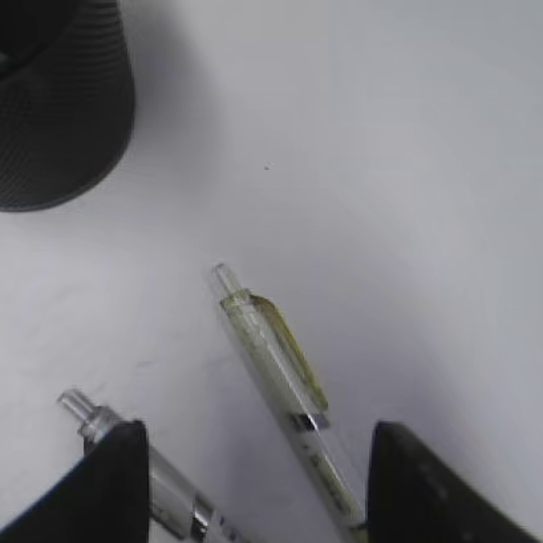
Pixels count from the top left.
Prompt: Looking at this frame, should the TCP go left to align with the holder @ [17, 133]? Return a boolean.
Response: True

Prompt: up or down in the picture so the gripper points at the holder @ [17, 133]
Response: up

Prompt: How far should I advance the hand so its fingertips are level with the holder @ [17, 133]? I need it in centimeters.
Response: 5.3

